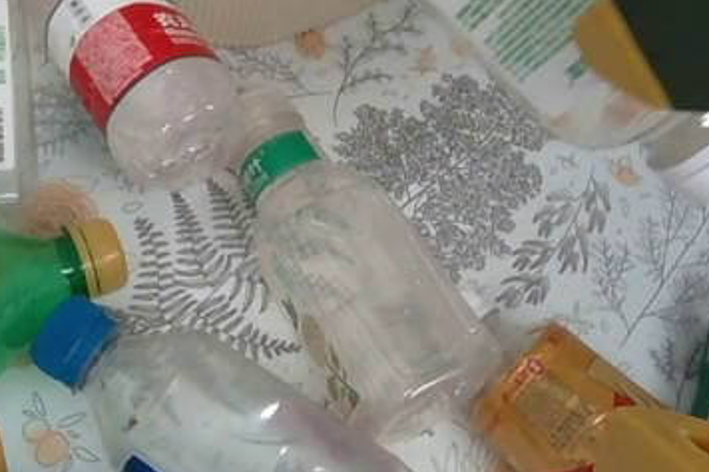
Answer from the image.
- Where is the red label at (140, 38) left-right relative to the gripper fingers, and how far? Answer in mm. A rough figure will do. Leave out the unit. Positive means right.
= -64
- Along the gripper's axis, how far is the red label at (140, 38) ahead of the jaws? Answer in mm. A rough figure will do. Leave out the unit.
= 246
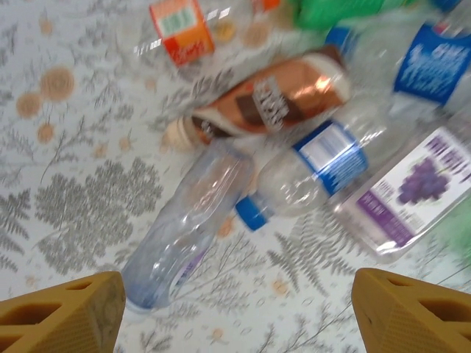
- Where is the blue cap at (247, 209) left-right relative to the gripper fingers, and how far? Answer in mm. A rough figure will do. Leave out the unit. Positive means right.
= 10
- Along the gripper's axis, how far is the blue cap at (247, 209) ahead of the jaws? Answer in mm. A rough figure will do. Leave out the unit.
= 149
